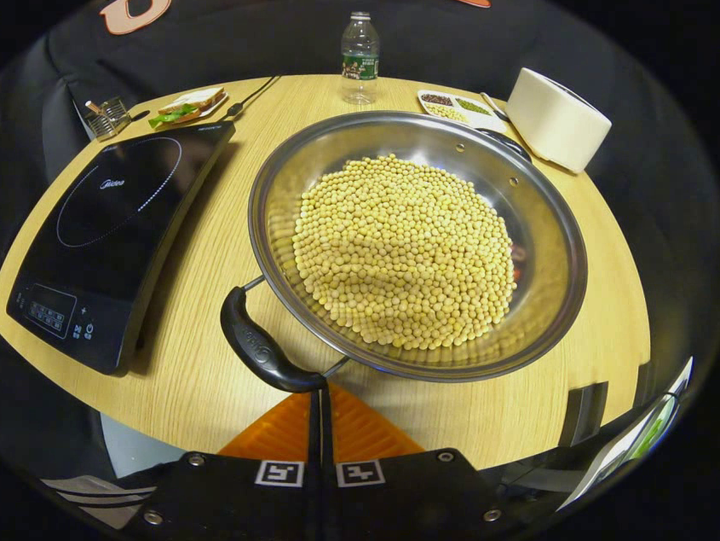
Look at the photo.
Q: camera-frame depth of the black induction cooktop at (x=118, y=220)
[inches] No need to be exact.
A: 7 in.
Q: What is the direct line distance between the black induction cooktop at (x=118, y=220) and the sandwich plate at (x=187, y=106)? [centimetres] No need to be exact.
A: 31 cm.
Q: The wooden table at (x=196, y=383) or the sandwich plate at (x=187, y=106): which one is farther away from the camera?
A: The sandwich plate.
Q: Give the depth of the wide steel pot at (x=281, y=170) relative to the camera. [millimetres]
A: 201 mm.
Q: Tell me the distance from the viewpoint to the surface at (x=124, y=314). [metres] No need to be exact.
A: 0.14 m.
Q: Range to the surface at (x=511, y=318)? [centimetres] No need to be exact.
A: 20 cm.
